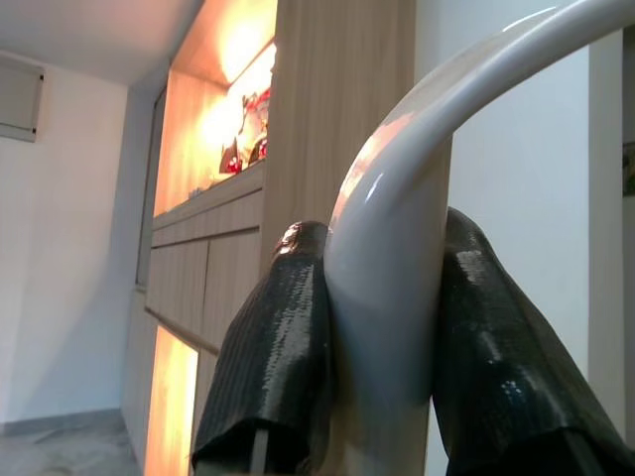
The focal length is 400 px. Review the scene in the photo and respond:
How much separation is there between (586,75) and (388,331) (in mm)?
882

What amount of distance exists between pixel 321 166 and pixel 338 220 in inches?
34.02

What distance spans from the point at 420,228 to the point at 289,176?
32.38 inches

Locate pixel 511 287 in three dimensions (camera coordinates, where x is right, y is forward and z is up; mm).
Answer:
(30, 61, -9)

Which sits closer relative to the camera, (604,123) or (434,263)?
(434,263)

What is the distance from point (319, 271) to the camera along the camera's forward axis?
7.1 centimetres

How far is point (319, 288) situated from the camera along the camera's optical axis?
0.07 m

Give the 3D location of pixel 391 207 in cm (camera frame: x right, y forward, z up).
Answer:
(1.1, 6.2, 0.4)

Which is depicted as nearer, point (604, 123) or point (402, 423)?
point (402, 423)

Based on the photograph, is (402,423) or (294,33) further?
(294,33)

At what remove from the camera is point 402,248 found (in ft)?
0.21

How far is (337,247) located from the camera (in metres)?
0.07

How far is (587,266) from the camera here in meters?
0.72

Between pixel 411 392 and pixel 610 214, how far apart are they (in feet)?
2.90

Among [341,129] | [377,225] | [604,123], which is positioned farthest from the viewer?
[341,129]

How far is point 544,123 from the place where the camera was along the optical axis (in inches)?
30.70

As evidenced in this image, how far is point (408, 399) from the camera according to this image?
0.07 metres

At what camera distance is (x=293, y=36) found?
88.8cm

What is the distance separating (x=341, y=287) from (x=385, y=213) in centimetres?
1.5

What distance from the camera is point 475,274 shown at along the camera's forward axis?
0.199 ft

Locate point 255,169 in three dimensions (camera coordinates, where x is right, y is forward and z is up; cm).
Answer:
(-13.5, 88.0, 13.6)

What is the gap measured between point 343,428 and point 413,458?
0.01 meters

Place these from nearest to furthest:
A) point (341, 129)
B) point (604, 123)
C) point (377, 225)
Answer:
point (377, 225) → point (604, 123) → point (341, 129)
